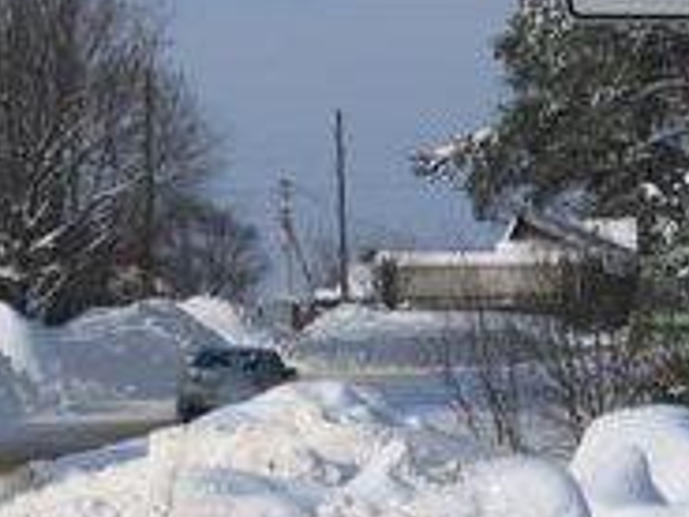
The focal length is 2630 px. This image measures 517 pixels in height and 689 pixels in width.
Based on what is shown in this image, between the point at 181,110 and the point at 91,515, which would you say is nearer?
the point at 91,515

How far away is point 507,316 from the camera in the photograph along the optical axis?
25.5 m

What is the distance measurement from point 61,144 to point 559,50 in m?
11.0

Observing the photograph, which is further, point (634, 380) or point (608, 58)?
point (608, 58)

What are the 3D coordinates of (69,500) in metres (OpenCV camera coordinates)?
(-1.39, 1.22, 13.22)

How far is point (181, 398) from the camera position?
137ft

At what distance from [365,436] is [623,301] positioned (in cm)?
1357

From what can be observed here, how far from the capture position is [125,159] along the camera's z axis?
57.5 metres

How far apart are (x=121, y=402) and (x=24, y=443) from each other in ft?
47.1

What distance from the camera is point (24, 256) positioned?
54252mm

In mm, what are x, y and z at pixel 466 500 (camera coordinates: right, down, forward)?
(445, 884, 9602)

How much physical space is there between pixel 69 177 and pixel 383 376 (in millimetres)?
8986

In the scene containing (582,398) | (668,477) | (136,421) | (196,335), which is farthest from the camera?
(196,335)

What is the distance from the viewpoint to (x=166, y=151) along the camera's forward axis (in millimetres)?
65122

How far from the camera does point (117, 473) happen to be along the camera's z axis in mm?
13541

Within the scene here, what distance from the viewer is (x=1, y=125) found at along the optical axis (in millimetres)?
53774

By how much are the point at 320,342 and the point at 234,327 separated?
7.32ft

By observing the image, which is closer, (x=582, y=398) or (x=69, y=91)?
(x=582, y=398)

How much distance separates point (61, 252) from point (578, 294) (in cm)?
3046

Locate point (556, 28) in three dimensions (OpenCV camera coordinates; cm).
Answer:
(400, -436, 4982)

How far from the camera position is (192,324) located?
6023 centimetres

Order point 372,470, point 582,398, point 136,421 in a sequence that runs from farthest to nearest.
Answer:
point 136,421, point 582,398, point 372,470

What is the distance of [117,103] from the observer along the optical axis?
2235 inches
